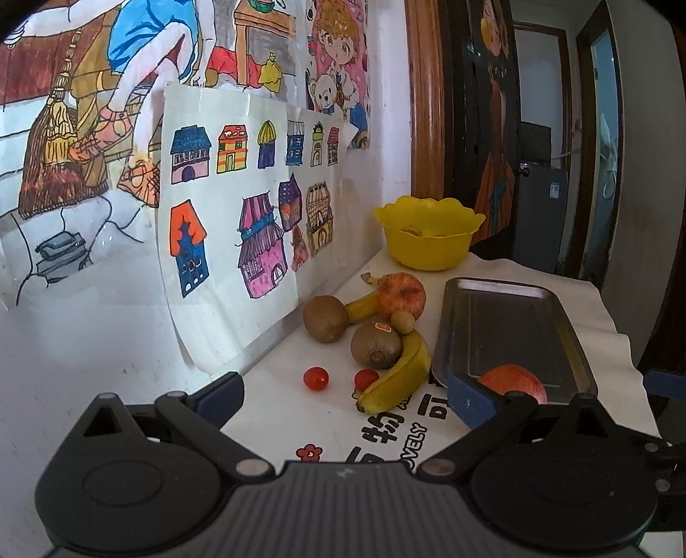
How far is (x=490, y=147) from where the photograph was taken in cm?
96.4

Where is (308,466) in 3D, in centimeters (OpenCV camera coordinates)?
(-0.8, 3.4, 5.8)

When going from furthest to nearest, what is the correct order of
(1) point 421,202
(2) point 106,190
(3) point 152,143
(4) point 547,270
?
(4) point 547,270 > (1) point 421,202 > (3) point 152,143 > (2) point 106,190

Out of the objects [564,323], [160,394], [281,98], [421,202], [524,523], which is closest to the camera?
[524,523]

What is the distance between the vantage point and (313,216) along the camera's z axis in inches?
17.40

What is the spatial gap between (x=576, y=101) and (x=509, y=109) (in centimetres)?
132.7

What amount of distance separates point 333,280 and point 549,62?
8.496ft

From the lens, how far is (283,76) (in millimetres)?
309

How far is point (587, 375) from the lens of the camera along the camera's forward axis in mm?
298

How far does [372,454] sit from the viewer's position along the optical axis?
25.0 cm

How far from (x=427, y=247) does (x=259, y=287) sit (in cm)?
32.5

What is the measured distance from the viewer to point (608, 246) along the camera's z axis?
1.31m

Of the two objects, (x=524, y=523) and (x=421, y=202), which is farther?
(x=421, y=202)

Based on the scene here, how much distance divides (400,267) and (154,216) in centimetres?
48.3

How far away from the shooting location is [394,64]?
57.4 cm

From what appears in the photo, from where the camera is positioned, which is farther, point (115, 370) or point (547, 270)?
point (547, 270)

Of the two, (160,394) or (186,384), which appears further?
(186,384)

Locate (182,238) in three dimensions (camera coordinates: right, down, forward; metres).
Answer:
(-0.141, -0.052, 0.243)

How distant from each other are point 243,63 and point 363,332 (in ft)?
1.05

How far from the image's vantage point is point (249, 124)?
0.28 m

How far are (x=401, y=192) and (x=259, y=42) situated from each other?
0.51m

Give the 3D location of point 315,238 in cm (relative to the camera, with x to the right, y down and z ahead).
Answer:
(-4.5, -8.8, 45.2)

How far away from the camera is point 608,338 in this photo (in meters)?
0.37
